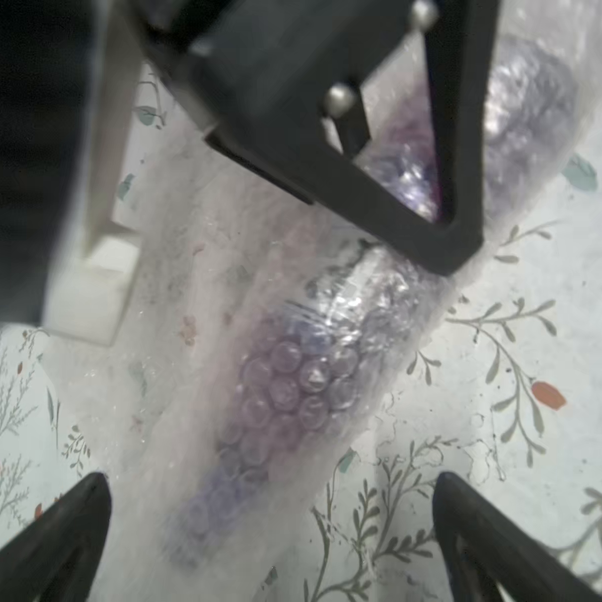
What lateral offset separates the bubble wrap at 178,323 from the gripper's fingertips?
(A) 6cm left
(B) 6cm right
A
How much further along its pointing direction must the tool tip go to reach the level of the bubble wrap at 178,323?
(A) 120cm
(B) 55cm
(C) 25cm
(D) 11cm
D
